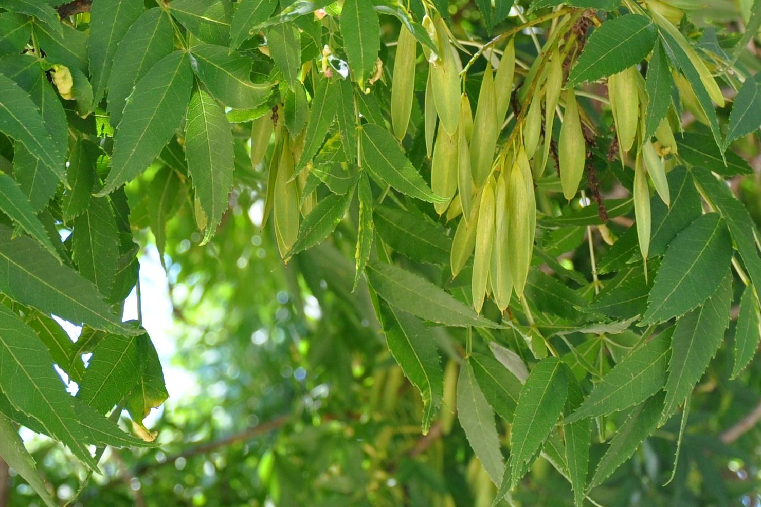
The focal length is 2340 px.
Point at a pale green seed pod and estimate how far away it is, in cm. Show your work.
Position in the image: (483, 247)
Opposite edges: (476, 310), (487, 186)
Size in the image = sqrt((487 - 476)**2 + (310 - 186)**2) = 124 px
Physical size ~ 3.9 cm
Distance from the camera = focal length * physical size / size in the image = 2340 * 3.9 / 124 = 73.6 cm
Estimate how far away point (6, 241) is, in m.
0.69
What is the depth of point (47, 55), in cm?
73.5
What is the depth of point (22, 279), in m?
0.69
